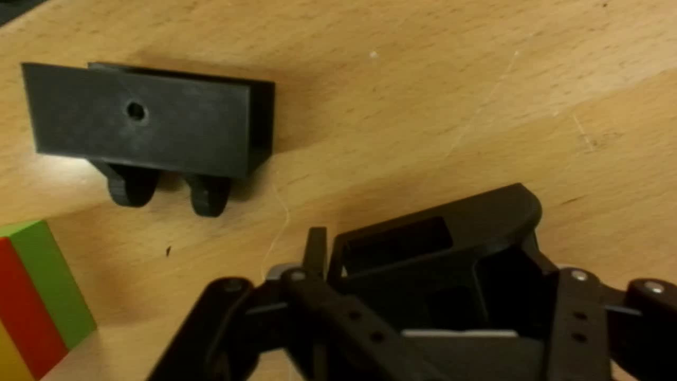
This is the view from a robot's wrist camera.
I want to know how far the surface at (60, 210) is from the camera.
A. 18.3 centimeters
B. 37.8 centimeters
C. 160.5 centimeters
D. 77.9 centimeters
A.
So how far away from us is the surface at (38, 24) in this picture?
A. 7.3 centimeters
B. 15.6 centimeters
B.
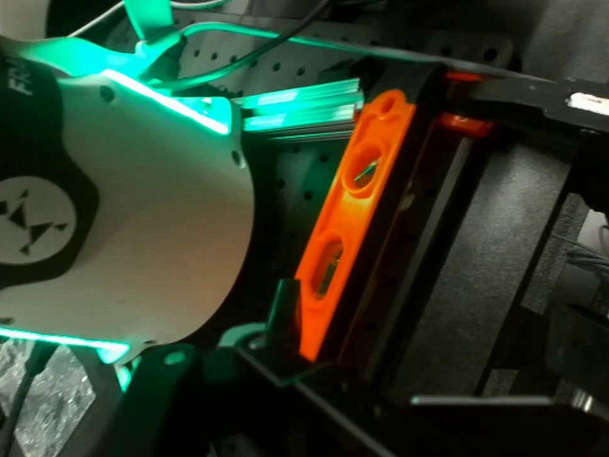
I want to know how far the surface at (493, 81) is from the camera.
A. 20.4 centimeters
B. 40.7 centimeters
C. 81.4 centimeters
A.
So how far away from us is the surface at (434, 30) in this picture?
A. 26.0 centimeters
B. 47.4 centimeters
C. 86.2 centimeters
A.
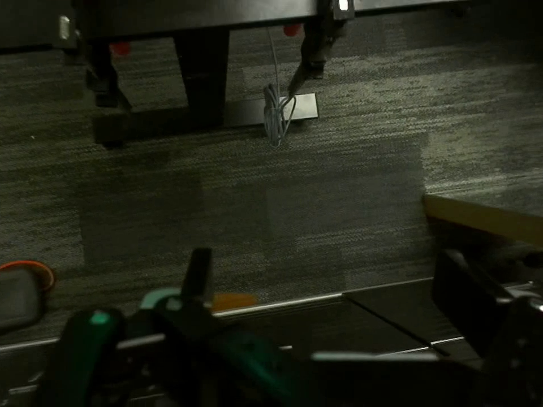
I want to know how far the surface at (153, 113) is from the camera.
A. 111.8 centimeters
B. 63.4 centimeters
A.
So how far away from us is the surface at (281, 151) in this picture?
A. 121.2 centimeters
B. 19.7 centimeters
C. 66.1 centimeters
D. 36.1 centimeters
A.
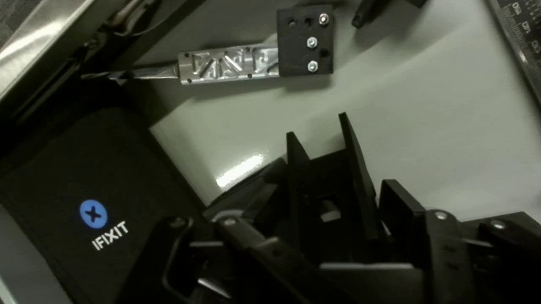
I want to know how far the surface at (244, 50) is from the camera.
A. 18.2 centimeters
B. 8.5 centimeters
A.
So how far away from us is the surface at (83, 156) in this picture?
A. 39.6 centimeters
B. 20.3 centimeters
B.
